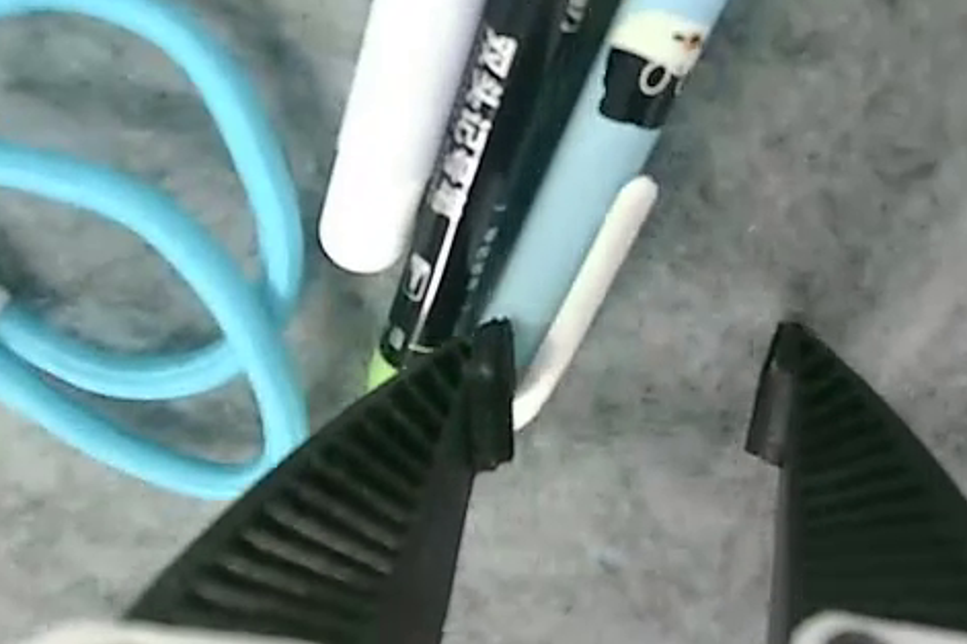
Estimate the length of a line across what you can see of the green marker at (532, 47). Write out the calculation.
Physical size ≈ 1.4 cm
Edge pixels: (480, 31), (589, 66)
Apparent size = sqrt((589 - 480)^2 + (66 - 31)^2) = 114 px
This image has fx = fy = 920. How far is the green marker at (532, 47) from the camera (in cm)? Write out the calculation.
Depth = focal length * physical size / apparent size = 920 * 1.4 / 114 = 11.3 cm
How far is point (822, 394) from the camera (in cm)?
11.2
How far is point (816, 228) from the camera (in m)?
0.129
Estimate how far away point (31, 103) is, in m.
0.127
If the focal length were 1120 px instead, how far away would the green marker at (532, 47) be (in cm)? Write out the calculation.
Depth = focal length * physical size / apparent size = 1120 * 1.4 / 114 = 13.8 cm
